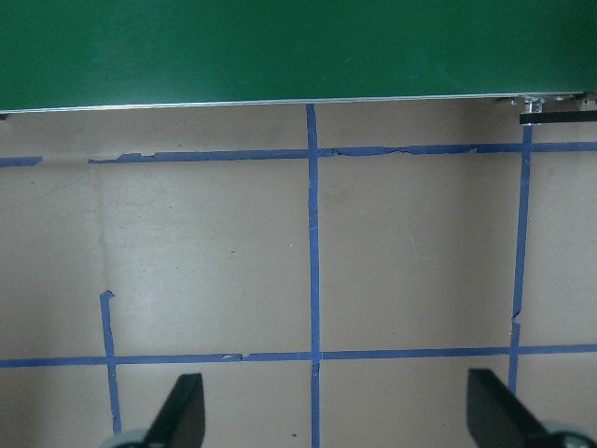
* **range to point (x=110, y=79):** 39.9 centimetres
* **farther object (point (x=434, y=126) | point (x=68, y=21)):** Point (x=434, y=126)
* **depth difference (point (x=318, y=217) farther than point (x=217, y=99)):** 9.3 centimetres
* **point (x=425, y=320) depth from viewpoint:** 51.3 centimetres
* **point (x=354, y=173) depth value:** 48.5 centimetres
